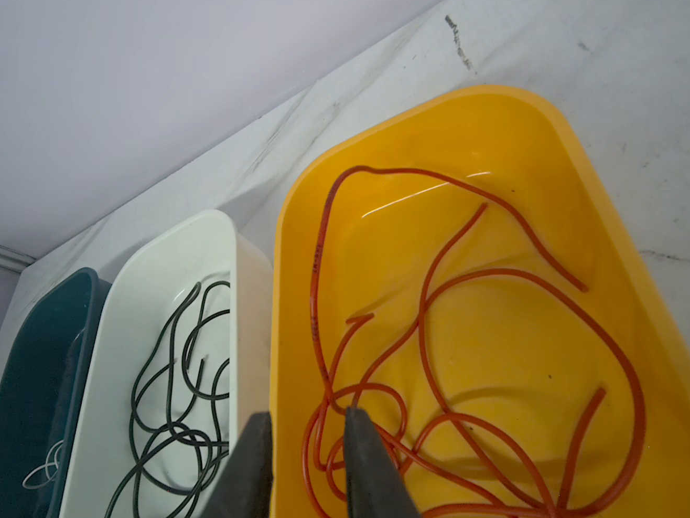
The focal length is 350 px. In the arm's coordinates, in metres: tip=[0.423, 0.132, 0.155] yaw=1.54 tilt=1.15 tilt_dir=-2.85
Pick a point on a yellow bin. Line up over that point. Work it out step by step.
Yellow bin: at (521, 363)
Where the gripper would land: (447, 449)
Offset right in the image ≈ 0.046 m
Offset up in the image ≈ 0.033 m
Image right, in the arm's axes = (cos(yaw), sin(yaw)) = (cos(1.54), sin(1.54)) = (0.031, 1.000)
Image up, in the arm's axes = (-sin(yaw), cos(yaw)) = (-1.000, 0.031)
Move = offset right * image right + offset up * image up = 0.046 * (0.031, 1.000) + 0.033 * (-1.000, 0.031) = (-0.032, 0.047) m
Target = tip + move = (0.423, 0.132) + (-0.032, 0.047) = (0.391, 0.179) m
Distance to move = sqrt((-0.032)^2 + 0.047^2) = 0.057 m
Already lined up (within 0.02 m)? 0.057 >= 0.02, so no
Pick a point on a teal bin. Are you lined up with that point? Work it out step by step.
Teal bin: at (11, 515)
Where the gripper would land: (447, 449)
Offset right in the image ≈ -0.415 m
Offset up in the image ≈ -0.039 m
Image right, in the arm's axes = (cos(yaw), sin(yaw)) = (cos(1.54), sin(1.54)) = (0.031, 1.000)
Image up, in the arm's axes = (-sin(yaw), cos(yaw)) = (-1.000, 0.031)
Move = offset right * image right + offset up * image up = -0.415 * (0.031, 1.000) + (-0.039) * (-1.000, 0.031) = (0.026, -0.416) m
Target = tip + move = (0.423, 0.132) + (0.026, -0.416) = (0.449, -0.284) m
Distance to move = sqrt(0.026^2 + (-0.416)^2) = 0.417 m
Lined up (within 0.02 m)? 0.417 >= 0.02, so no
